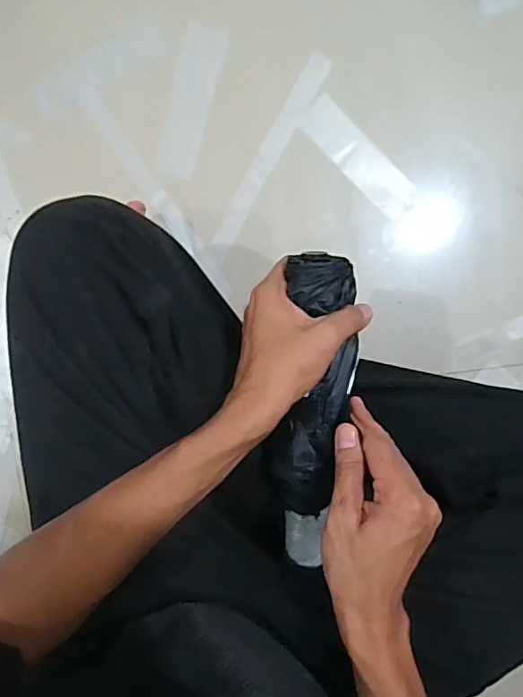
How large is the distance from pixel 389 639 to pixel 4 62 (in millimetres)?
627

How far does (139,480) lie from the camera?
33.7cm

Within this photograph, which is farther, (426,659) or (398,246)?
(398,246)

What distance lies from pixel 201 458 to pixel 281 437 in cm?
8.9

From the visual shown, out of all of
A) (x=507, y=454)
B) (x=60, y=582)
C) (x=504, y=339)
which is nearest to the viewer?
(x=60, y=582)

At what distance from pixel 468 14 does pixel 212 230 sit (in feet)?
1.064

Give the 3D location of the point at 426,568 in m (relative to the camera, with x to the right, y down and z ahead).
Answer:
(0.146, 0.198, 0.436)

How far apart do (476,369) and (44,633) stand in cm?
47.4

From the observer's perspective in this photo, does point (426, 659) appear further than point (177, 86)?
No

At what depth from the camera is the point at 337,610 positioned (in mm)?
326

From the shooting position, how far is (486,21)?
0.575 metres

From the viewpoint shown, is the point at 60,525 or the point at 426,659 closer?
the point at 60,525

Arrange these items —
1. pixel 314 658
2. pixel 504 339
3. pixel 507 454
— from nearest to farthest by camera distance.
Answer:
pixel 314 658, pixel 507 454, pixel 504 339

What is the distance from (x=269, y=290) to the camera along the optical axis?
1.274 ft

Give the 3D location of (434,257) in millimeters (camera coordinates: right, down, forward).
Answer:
(182, -86, 575)

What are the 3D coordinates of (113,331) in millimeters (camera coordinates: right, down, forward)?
(-106, -6, 377)

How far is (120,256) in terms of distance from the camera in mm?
366

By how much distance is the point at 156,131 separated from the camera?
569 mm

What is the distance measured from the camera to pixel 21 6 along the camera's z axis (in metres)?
0.571

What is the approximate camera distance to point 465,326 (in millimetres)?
573

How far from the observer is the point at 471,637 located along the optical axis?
1.369 ft

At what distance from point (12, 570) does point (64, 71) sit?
0.481 meters

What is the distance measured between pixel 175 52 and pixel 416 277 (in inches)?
13.11
